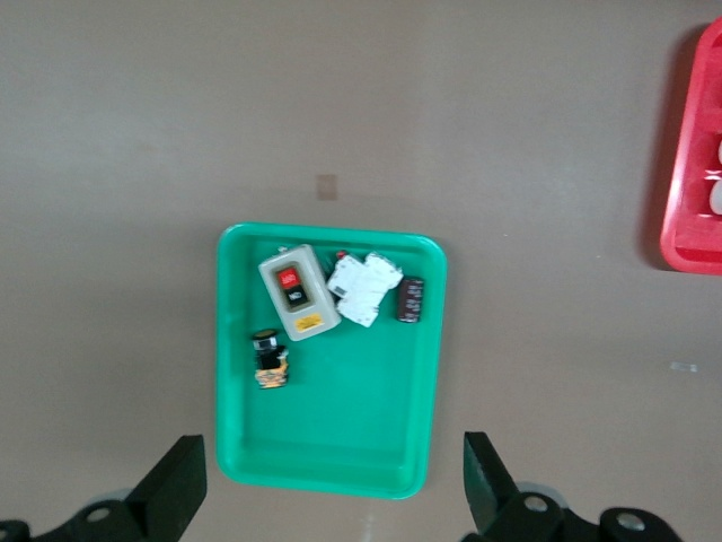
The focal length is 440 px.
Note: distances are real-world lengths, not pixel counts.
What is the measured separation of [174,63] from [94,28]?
101 millimetres

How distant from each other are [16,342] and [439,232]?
1.873 feet

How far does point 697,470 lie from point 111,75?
2.795 ft

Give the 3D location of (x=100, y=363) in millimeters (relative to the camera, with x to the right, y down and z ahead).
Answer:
(-347, 115, 572)

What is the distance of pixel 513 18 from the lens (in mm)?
463

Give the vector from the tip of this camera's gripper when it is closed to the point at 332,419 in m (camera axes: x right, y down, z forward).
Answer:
(-0.031, 0.121, 0.395)

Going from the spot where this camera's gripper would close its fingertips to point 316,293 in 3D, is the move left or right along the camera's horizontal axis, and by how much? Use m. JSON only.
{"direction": "left", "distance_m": 0.042}

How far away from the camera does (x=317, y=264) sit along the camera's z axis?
494mm

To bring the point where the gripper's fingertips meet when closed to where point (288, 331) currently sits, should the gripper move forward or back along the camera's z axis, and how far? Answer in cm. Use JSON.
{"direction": "forward", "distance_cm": 32.6}

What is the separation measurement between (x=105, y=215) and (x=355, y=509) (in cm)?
49.7

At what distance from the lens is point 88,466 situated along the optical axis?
1.972ft

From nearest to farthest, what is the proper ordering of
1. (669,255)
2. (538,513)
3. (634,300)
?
(538,513) → (669,255) → (634,300)

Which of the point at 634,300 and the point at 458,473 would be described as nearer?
the point at 634,300

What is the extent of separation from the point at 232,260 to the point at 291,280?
83 mm

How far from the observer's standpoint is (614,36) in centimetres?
45.9

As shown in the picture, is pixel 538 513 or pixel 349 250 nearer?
pixel 538 513

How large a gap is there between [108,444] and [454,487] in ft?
1.538

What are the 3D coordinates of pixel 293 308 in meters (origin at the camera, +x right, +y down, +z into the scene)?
(-0.078, 0.036, 0.484)

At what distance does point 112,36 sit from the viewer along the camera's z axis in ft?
1.634

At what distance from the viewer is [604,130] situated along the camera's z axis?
0.476 meters

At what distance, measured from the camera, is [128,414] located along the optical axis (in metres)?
0.582

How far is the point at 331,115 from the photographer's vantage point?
0.495 m

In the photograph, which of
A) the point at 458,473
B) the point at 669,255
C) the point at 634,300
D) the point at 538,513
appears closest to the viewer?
the point at 538,513

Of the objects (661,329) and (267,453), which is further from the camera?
(267,453)

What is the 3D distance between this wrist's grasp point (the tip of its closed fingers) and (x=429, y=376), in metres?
0.365

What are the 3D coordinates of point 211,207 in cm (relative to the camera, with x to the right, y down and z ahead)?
(-18.4, -8.2, 52.4)

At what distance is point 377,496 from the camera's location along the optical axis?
0.547 meters
